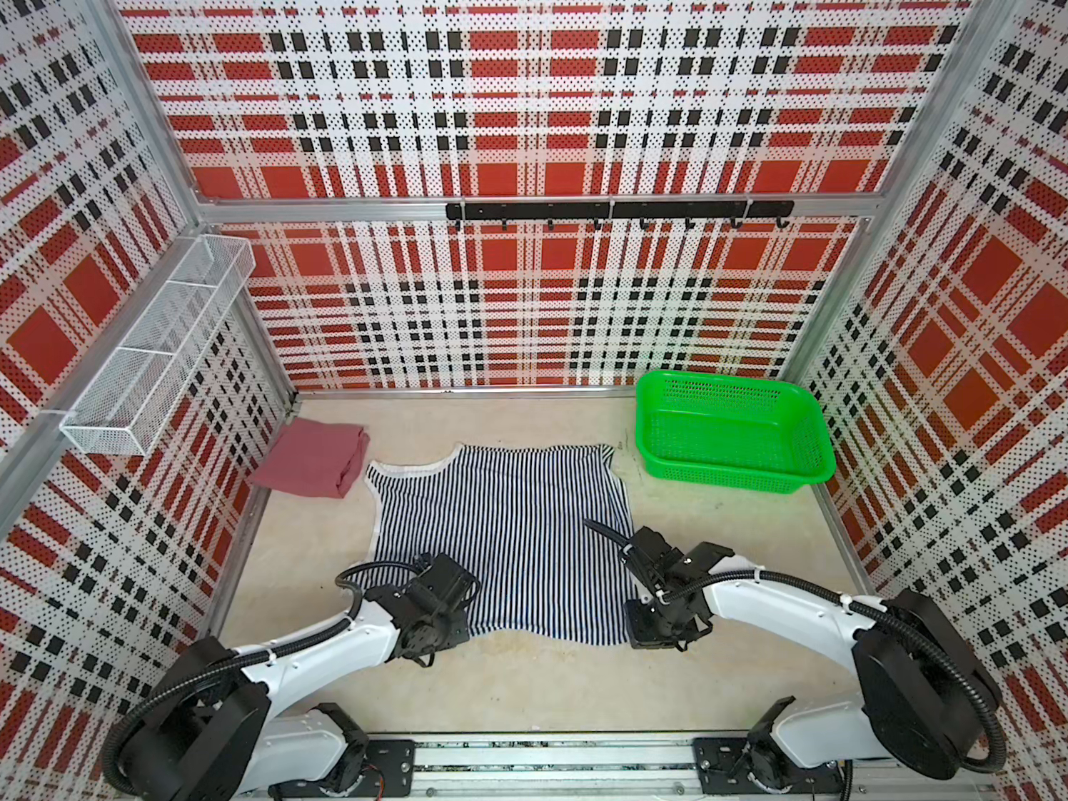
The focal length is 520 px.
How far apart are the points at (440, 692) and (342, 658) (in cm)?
34.9
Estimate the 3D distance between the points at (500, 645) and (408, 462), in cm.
41.9
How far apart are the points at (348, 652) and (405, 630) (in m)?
0.08
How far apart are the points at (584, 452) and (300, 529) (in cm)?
59.4
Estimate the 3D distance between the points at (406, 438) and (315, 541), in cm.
29.0
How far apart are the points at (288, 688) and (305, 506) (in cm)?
62.1
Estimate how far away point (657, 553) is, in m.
0.71
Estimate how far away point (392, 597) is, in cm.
64.2
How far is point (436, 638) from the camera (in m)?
0.72
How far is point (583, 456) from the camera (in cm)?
110.3
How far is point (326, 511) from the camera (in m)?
1.04
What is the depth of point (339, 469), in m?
1.05
